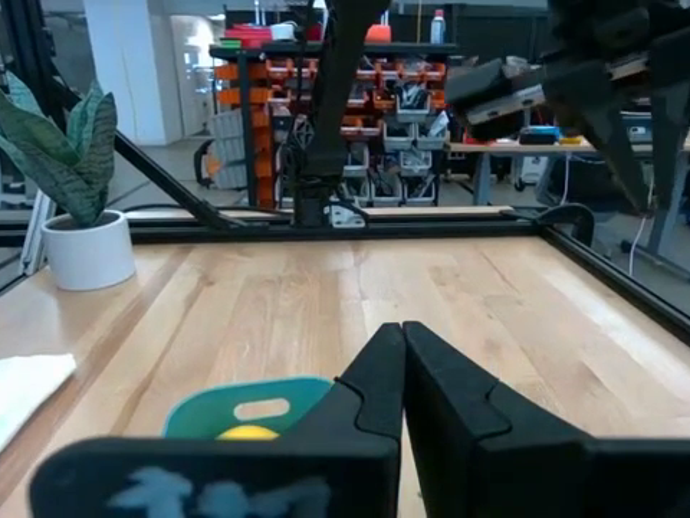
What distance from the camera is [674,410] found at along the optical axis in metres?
0.34

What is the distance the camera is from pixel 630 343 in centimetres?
42.0

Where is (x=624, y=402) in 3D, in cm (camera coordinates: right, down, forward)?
(21.2, 10.8, 34.8)

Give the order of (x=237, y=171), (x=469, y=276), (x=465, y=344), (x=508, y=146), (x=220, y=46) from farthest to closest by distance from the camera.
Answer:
(x=237, y=171) → (x=220, y=46) → (x=508, y=146) → (x=469, y=276) → (x=465, y=344)

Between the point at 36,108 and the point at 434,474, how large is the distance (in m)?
0.59

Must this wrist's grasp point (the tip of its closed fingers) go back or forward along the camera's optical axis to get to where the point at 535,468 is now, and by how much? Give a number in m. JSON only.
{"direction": "back", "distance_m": 0.066}

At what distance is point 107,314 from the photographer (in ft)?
1.62

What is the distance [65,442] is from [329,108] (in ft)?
1.50

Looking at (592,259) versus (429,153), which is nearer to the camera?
(592,259)

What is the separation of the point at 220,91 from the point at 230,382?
2560mm

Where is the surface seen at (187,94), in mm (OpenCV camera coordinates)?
(-1638, -1714, 4926)

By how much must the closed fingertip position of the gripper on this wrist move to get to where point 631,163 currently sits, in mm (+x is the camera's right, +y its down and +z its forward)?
(123, -65, 110)

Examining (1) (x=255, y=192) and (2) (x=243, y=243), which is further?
(1) (x=255, y=192)

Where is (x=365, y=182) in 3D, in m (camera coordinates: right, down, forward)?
(0.103, -0.375, 2.298)

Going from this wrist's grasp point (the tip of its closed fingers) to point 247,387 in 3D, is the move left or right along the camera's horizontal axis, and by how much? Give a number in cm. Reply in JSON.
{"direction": "left", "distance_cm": 7.3}

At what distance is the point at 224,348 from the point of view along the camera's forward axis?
0.44 metres

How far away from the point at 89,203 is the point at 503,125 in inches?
18.32

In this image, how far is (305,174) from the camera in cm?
66.4

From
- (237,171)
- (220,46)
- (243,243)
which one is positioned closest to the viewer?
(243,243)

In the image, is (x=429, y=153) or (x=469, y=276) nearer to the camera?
(x=469, y=276)

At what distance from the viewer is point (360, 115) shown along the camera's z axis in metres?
2.23

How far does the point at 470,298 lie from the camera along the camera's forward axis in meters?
0.51

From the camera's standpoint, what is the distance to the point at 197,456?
0.117ft

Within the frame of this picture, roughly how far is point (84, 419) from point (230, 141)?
2.58 metres

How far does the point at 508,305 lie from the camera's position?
494 mm

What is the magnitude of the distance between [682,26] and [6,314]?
60.3cm

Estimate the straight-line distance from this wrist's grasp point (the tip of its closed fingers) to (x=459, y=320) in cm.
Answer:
37.8
